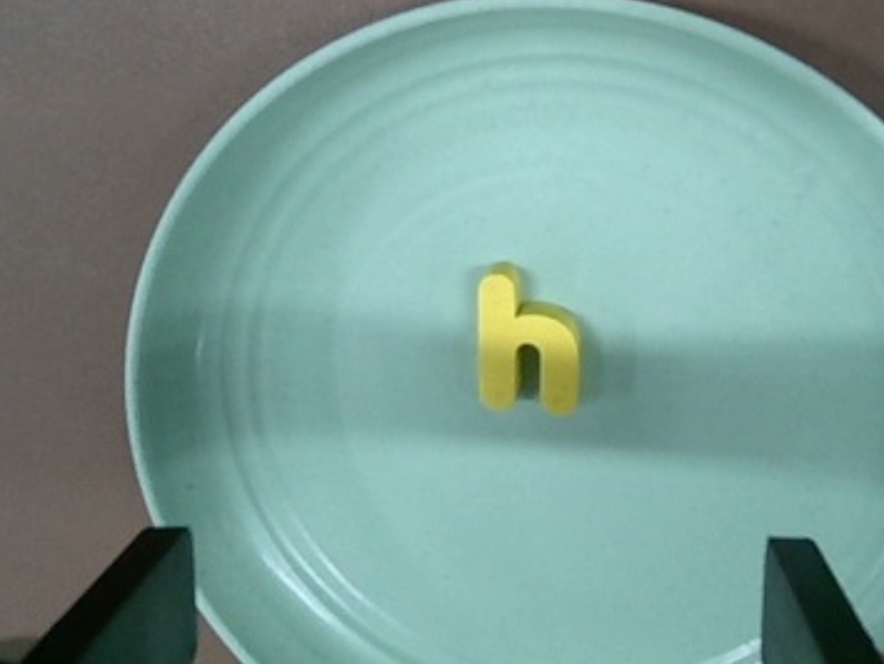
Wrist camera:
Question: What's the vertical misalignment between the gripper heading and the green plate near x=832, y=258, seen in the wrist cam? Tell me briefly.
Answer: I'd say 1.9 in up.

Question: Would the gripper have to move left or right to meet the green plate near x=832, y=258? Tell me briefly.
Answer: Right, judging by the image.

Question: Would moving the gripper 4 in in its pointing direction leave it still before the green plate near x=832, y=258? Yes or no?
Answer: no

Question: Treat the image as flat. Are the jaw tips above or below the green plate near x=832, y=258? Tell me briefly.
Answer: In the image, the jaw tips are below the green plate near x=832, y=258.

